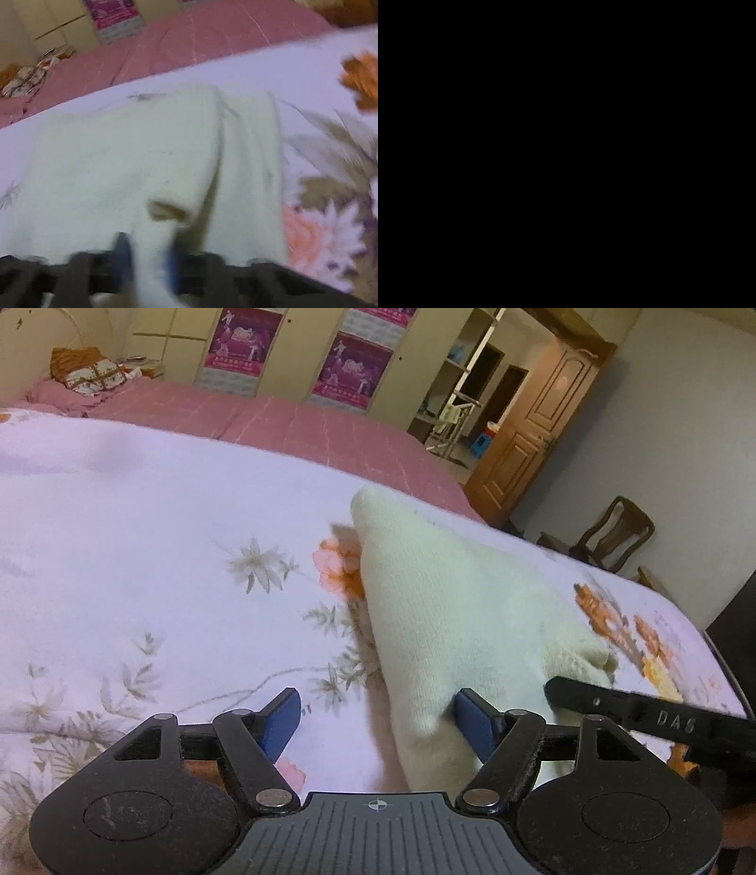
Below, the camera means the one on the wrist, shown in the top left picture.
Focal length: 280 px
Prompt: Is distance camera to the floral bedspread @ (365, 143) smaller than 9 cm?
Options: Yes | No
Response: No

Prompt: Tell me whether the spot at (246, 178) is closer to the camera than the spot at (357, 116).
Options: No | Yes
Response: Yes

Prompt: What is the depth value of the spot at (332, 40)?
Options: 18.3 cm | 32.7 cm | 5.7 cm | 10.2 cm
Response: 32.7 cm

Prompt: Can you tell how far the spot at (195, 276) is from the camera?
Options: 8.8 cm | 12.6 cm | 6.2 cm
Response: 8.8 cm

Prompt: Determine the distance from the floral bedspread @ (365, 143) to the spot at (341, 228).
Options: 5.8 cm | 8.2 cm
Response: 8.2 cm

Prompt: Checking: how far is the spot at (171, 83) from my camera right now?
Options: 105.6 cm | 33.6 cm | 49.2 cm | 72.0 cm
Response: 33.6 cm

